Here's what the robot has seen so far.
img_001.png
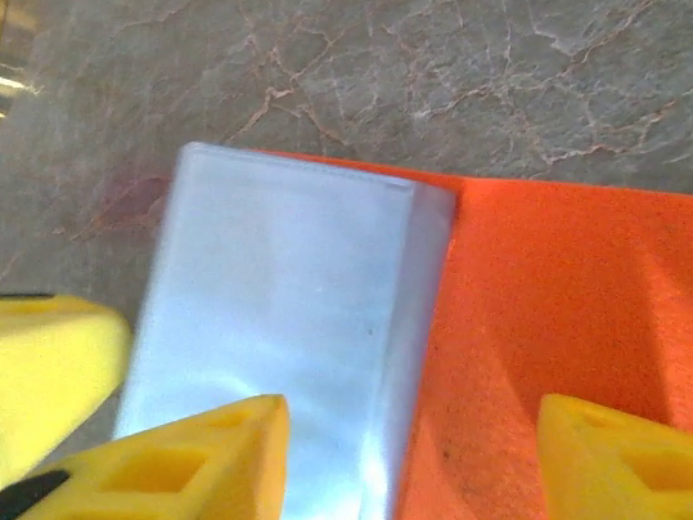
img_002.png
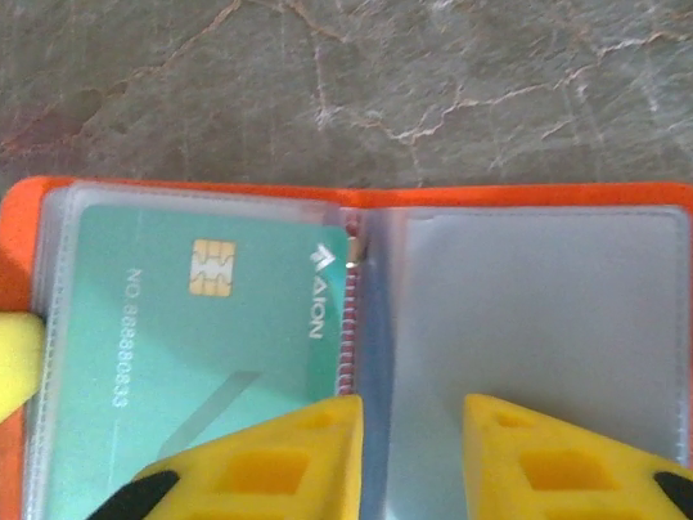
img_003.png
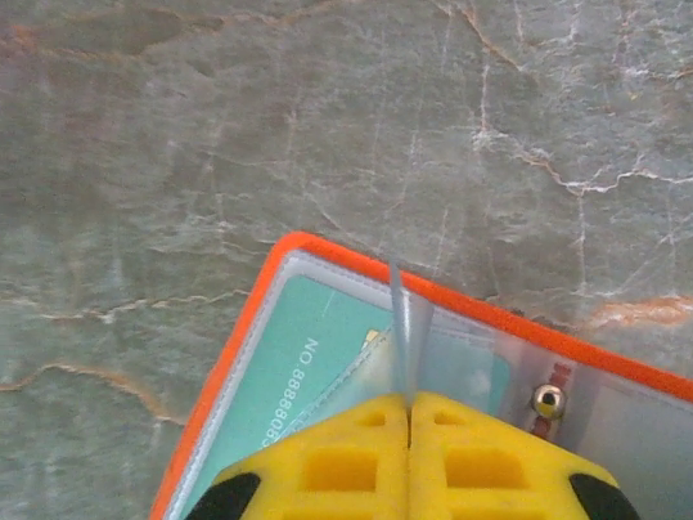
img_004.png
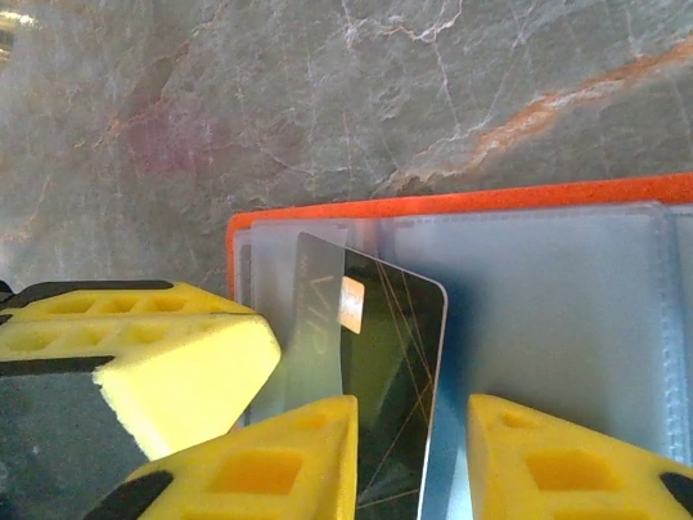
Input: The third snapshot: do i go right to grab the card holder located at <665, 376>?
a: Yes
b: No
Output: a: Yes
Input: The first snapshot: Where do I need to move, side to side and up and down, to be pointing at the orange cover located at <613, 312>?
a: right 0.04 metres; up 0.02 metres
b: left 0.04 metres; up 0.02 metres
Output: a: right 0.04 metres; up 0.02 metres
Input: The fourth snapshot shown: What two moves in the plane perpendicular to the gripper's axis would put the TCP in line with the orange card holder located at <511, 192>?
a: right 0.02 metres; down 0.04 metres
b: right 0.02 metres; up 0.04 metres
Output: b: right 0.02 metres; up 0.04 metres
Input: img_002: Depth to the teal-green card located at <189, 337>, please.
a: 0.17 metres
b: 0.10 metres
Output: b: 0.10 metres
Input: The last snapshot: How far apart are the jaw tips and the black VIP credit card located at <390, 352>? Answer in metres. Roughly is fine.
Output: 0.02 metres.
